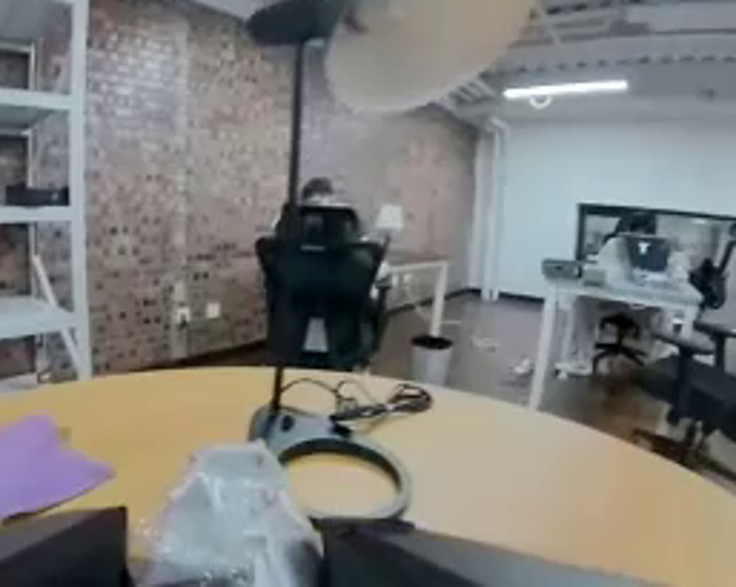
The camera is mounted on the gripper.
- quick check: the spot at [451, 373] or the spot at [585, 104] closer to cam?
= spot at [451, 373]
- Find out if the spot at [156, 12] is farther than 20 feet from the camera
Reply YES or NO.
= NO
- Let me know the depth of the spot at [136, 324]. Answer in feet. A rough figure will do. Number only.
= 7
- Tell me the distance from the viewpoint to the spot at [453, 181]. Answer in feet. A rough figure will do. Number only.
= 19
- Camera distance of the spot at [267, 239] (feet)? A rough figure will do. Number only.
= 6
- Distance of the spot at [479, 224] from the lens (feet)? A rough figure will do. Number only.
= 21
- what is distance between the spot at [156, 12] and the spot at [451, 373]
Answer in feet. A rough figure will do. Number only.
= 10
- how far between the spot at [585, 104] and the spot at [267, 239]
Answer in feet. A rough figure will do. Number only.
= 17
